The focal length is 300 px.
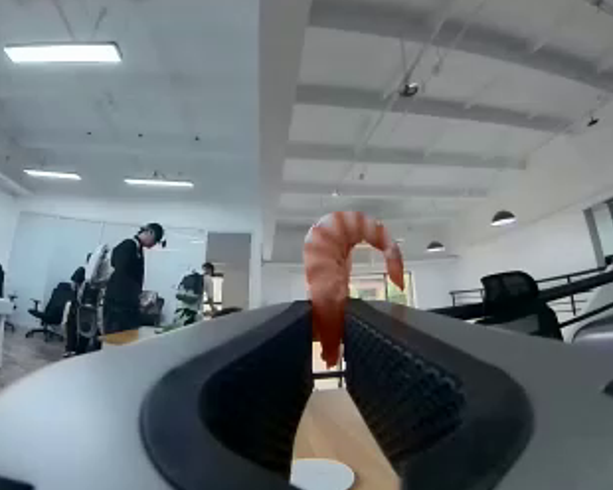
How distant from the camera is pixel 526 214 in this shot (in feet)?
18.609

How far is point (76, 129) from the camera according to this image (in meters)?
4.265

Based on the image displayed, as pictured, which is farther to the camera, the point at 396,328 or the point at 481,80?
the point at 481,80

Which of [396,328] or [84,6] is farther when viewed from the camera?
[84,6]

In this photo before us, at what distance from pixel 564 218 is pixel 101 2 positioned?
839.7cm

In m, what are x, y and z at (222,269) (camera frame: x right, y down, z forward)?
(-1.634, 0.515, 5.913)

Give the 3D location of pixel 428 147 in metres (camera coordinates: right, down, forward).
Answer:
(2.262, -1.732, 5.030)

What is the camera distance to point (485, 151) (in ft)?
16.986

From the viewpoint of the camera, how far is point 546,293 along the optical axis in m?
1.439

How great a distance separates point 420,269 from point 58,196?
8473 millimetres

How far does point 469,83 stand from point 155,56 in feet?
13.395

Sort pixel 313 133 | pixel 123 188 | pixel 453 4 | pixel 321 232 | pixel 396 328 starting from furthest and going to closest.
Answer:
pixel 123 188
pixel 313 133
pixel 453 4
pixel 321 232
pixel 396 328

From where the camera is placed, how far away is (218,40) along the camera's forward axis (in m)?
2.625

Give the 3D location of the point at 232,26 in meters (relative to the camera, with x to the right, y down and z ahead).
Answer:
(-0.802, -2.164, 2.446)

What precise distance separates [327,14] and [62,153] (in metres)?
5.957

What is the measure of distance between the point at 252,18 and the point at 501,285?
3.044m

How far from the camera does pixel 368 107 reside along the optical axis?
3.727 metres

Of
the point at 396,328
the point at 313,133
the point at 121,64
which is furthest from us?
the point at 313,133

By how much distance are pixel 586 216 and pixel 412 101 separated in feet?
15.150

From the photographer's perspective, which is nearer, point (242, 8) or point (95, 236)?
point (242, 8)

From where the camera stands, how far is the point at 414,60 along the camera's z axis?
2.802 m

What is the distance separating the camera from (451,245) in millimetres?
7291

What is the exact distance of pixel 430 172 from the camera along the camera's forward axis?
5.889 metres
